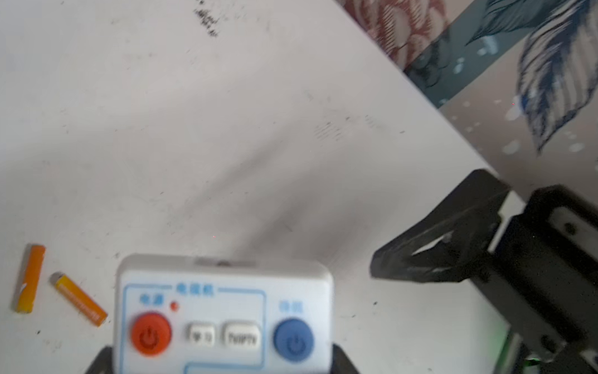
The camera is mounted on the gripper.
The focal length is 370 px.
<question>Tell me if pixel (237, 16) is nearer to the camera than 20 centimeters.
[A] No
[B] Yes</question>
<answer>[A]</answer>
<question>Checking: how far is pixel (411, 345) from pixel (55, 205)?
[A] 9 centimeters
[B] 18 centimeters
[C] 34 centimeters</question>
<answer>[C]</answer>
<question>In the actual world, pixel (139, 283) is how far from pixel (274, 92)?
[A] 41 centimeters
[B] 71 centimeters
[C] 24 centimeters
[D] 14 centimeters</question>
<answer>[A]</answer>
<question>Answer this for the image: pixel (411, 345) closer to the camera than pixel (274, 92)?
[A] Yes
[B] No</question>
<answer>[A]</answer>
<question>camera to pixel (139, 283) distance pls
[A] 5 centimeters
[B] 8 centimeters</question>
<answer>[B]</answer>
